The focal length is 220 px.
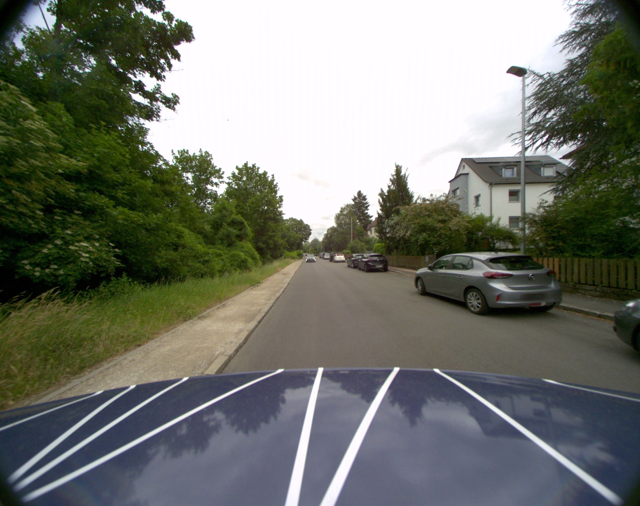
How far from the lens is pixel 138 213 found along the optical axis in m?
7.48

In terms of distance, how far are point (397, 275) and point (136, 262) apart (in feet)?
43.0

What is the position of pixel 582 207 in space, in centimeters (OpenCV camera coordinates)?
(935, -171, 803)

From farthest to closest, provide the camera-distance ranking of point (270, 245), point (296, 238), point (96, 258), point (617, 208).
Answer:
1. point (296, 238)
2. point (270, 245)
3. point (617, 208)
4. point (96, 258)

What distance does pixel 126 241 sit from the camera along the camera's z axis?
21.8 ft

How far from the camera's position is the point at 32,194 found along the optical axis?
4135mm

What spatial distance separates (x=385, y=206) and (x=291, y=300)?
1480cm

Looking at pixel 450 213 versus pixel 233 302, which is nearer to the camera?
pixel 233 302

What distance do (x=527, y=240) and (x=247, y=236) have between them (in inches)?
735

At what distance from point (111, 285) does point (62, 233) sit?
10.9 ft

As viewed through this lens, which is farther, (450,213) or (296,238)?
(296,238)

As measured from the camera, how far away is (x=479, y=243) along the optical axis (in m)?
20.2

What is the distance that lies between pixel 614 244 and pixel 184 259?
14.9 metres

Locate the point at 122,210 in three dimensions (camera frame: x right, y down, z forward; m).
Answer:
(-6.14, -1.40, 6.94)

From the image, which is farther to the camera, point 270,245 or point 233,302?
point 270,245

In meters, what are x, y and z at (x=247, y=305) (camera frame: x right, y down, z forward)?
(-2.39, 1.61, 7.30)

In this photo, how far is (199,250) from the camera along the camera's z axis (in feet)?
40.1

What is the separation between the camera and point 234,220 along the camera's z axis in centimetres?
1982

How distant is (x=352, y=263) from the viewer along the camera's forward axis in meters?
22.1

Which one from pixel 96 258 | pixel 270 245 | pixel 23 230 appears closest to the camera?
pixel 23 230

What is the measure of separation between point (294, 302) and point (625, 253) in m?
9.80

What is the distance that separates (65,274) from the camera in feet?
15.7

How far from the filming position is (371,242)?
4166 centimetres
